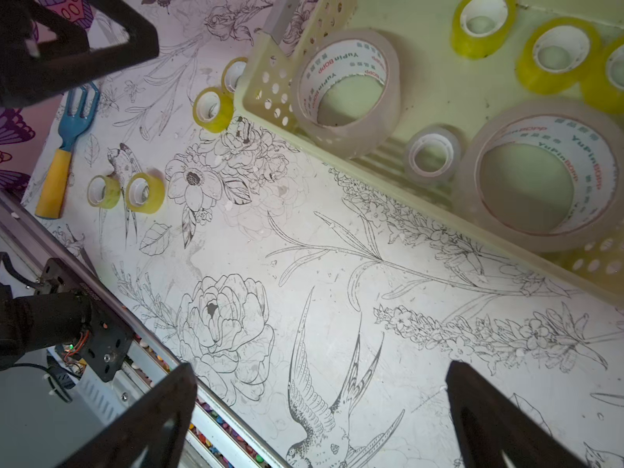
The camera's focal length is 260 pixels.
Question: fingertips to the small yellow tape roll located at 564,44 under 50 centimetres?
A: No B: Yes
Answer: B

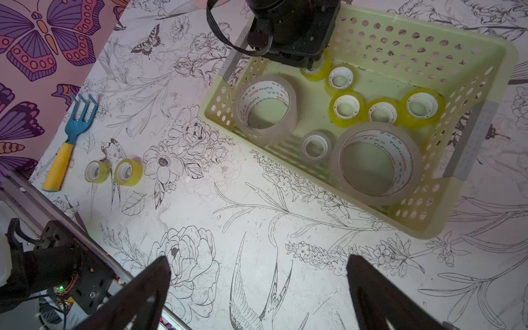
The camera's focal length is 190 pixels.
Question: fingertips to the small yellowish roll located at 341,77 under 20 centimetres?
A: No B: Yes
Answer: A

